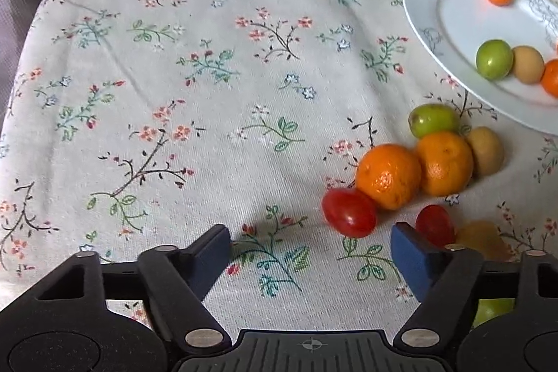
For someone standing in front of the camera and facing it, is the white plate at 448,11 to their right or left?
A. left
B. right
A
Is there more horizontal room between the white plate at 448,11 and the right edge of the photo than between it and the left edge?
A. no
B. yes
A
